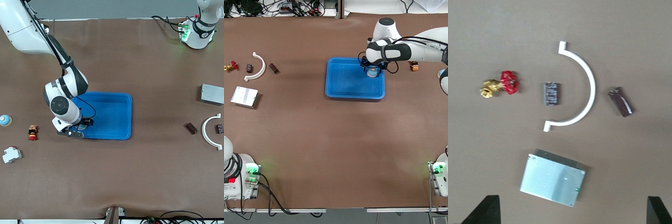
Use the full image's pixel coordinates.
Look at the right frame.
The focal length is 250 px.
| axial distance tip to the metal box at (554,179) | 39.3 centimetres. |
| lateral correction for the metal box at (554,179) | Left. |
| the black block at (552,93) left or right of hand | Left. |
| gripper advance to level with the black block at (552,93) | 37.8 centimetres. |
